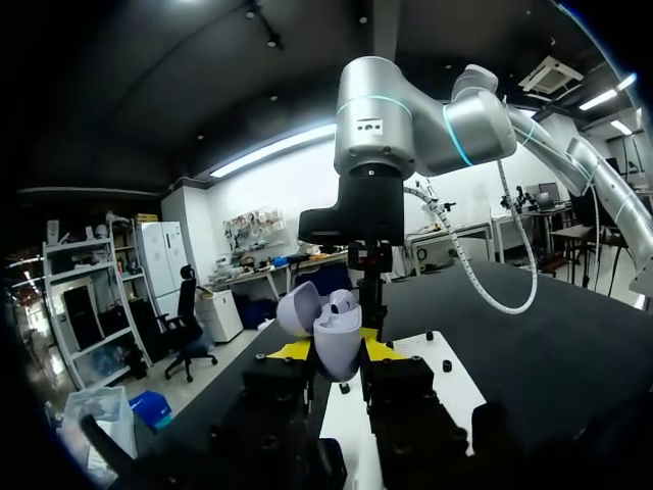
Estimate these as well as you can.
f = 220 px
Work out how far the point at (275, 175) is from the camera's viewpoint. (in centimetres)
320.9
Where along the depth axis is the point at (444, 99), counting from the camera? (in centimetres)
232.5
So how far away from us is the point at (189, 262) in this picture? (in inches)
112.9
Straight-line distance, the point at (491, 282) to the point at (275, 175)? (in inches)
134.7
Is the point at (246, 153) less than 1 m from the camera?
no
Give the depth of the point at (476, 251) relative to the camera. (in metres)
2.664
